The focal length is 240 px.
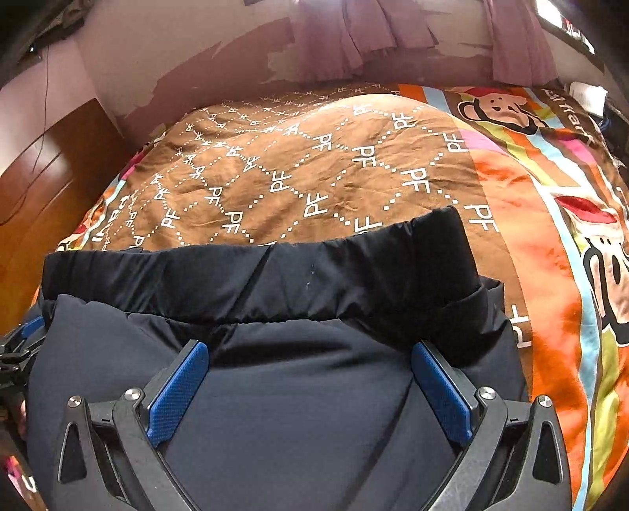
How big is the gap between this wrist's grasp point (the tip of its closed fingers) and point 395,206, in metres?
0.141

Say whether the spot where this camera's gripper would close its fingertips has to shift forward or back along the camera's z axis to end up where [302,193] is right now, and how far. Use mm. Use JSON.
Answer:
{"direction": "forward", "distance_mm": 129}

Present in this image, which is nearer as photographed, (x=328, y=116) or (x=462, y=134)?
(x=462, y=134)

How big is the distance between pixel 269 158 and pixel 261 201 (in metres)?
0.072

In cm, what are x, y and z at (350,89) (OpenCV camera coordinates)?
(11.6, -54.5, 55.4)

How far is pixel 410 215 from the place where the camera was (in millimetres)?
189

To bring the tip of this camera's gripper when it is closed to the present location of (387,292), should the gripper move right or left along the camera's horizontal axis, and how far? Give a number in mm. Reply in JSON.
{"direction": "right", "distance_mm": 37}

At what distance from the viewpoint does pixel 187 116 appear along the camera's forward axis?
58.2cm

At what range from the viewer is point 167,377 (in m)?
0.078

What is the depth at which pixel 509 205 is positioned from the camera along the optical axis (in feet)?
0.506

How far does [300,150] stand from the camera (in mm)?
285

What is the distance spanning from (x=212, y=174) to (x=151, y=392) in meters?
0.338

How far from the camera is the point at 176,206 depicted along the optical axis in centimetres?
30.4

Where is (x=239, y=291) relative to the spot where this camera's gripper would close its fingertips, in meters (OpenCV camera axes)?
(-0.042, -0.026, 0.005)

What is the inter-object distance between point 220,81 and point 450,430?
3.714ft

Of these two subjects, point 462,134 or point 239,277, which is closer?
point 239,277

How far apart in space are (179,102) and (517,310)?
1.252 metres

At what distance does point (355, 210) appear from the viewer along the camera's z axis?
8.63 inches

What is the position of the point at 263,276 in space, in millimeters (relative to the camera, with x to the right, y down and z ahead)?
(-27, 2, 137)

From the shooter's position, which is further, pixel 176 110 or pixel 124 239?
pixel 176 110

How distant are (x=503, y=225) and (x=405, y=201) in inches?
3.61

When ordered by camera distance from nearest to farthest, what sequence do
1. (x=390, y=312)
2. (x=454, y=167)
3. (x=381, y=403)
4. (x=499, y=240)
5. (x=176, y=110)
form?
(x=381, y=403) → (x=390, y=312) → (x=499, y=240) → (x=454, y=167) → (x=176, y=110)

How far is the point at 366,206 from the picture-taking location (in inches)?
8.47

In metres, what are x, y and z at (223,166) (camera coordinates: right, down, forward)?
(-0.134, -0.165, 0.331)

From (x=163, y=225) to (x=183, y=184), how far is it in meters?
0.086

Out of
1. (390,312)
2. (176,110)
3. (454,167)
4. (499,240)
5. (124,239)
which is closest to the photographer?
(390,312)

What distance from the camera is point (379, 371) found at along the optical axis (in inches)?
4.34
